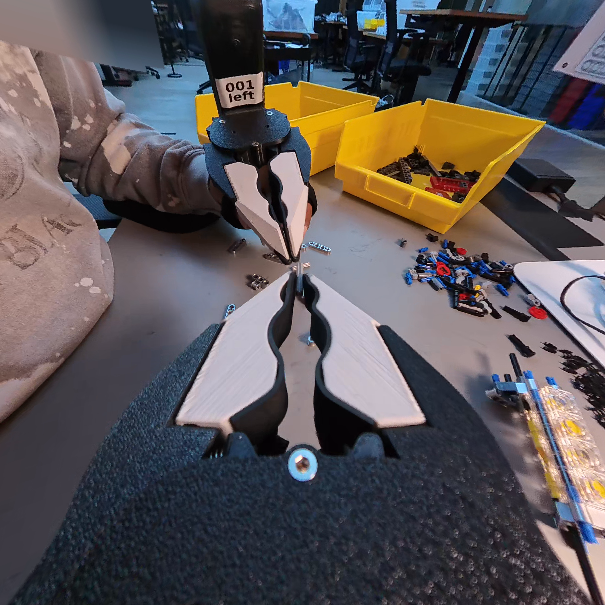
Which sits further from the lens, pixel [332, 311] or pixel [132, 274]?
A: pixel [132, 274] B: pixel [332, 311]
A
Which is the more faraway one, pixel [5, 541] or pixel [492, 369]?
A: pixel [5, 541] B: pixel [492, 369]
B
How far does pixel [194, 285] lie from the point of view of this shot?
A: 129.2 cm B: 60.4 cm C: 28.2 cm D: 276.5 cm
C
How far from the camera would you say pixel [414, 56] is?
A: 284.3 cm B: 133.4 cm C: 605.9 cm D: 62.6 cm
A
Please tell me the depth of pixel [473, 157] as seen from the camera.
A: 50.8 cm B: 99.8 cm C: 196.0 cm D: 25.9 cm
A
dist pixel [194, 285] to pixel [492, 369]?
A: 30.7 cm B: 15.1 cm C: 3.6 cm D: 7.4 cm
A
